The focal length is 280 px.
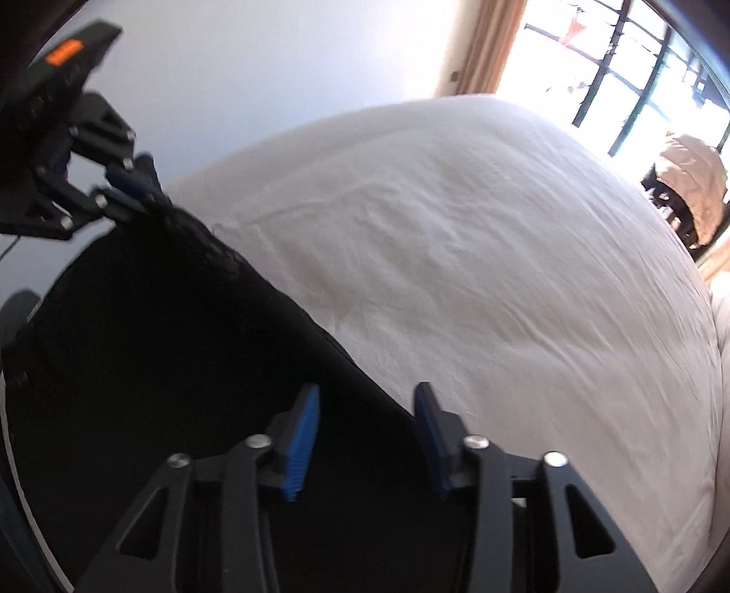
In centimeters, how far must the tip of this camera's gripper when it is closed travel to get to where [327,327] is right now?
8.1

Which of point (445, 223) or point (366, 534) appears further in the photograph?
point (445, 223)

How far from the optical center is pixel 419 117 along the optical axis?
370 mm

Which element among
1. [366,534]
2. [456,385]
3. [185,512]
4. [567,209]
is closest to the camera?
[185,512]

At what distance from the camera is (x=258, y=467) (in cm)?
6.7

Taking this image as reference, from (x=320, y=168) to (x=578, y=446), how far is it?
0.375 m

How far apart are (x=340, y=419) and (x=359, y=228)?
0.528ft

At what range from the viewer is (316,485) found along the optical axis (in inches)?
5.88

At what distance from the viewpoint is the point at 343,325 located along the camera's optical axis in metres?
0.200

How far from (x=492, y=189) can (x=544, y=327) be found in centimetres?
18.3

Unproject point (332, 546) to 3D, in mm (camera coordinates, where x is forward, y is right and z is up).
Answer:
(126, -21, -138)

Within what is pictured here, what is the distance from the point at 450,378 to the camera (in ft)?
0.628

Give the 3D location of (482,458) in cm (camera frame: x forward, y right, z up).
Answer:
(6.7, 3.2, -4.0)

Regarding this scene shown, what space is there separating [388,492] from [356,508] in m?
0.022

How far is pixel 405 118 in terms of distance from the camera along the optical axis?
360 millimetres

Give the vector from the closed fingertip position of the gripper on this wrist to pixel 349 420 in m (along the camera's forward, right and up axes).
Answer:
(0.032, -0.012, -0.026)

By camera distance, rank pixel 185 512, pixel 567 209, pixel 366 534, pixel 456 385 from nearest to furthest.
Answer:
pixel 185 512 < pixel 366 534 < pixel 456 385 < pixel 567 209

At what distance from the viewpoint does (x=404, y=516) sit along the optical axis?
5.49 inches

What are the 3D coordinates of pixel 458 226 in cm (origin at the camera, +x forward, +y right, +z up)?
(25.8, 9.0, 8.8)

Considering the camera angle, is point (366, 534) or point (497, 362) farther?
point (497, 362)

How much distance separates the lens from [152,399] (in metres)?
0.152

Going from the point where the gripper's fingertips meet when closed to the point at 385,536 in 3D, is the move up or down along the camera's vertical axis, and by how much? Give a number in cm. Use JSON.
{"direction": "down", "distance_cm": 9.7}

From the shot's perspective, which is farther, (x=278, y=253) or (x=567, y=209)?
(x=567, y=209)

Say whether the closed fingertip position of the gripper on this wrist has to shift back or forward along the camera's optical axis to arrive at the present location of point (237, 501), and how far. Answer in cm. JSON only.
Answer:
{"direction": "back", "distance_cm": 7.8}

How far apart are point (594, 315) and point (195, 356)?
37.2 centimetres

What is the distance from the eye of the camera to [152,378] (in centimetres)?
15.8

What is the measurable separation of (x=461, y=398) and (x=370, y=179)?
0.231 meters
